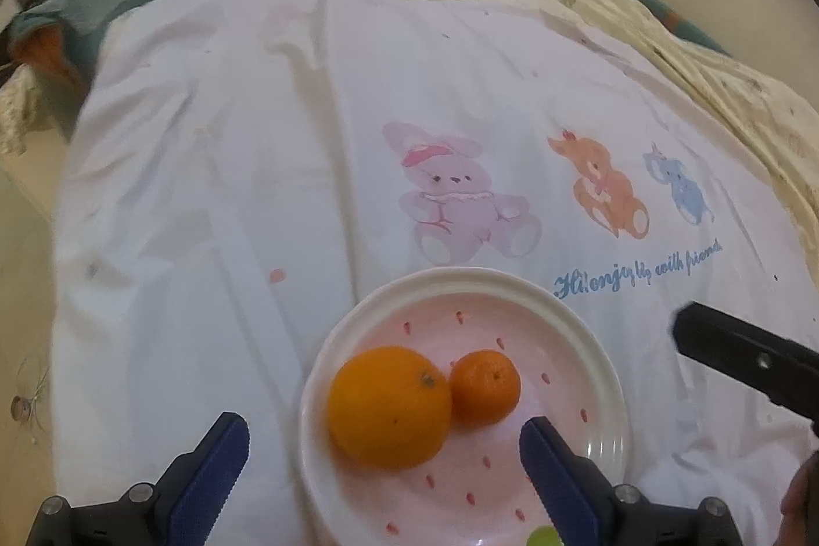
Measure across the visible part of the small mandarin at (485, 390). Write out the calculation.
Real size: about 4.3 cm
Endpoints: (479, 350), (491, 424)
Size in the image = sqrt((491 - 479)^2 + (424 - 350)^2) = 75 px
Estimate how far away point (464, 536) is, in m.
0.18
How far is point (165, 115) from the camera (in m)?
0.26
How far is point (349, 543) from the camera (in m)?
0.15
